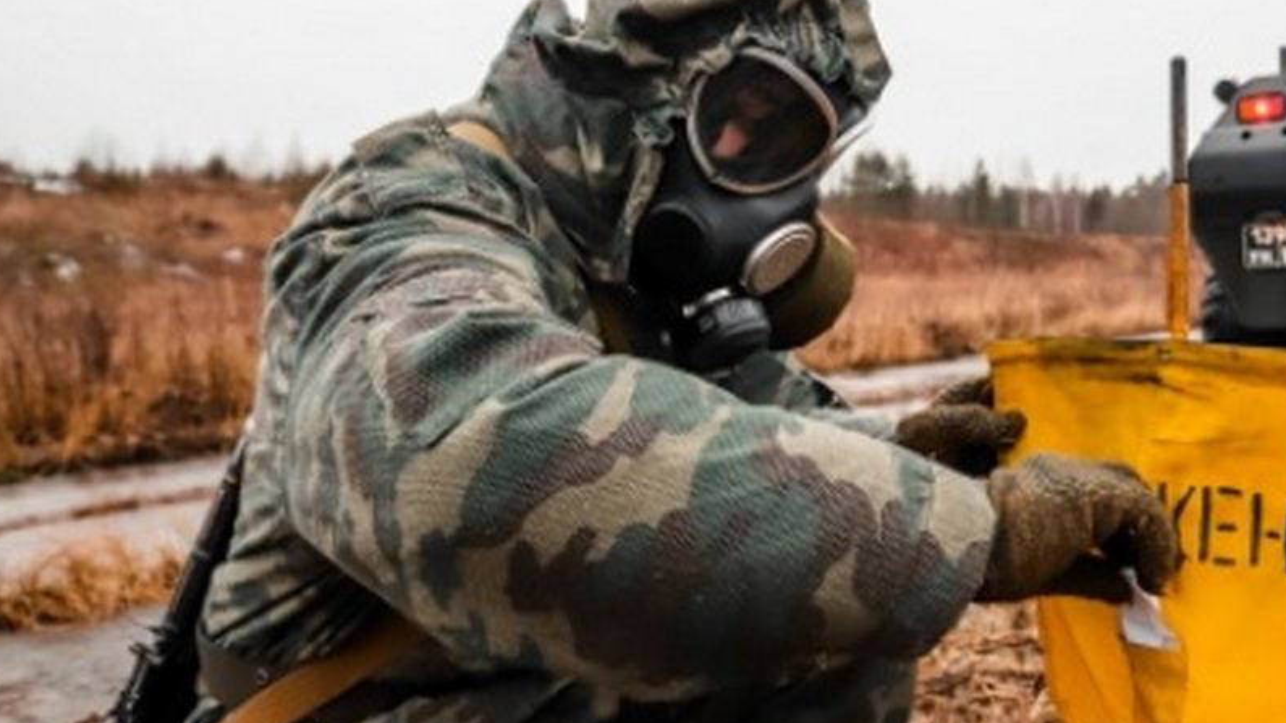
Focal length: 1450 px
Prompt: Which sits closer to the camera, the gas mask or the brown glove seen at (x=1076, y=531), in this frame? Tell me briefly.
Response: Closer: the brown glove

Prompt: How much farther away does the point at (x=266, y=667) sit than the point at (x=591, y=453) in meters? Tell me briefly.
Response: The point at (x=266, y=667) is 0.289 metres farther back.

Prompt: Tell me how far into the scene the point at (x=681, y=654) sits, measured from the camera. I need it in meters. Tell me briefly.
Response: The camera is 0.859 metres from the point at (x=681, y=654).

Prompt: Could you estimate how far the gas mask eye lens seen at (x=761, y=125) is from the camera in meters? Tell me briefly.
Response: Roughly 1.223 metres.

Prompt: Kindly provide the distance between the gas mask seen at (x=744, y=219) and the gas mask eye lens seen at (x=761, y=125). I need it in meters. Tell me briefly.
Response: Roughly 0.079 metres in a straight line.

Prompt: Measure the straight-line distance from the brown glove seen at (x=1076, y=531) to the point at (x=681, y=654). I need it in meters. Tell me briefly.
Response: approx 0.271 metres

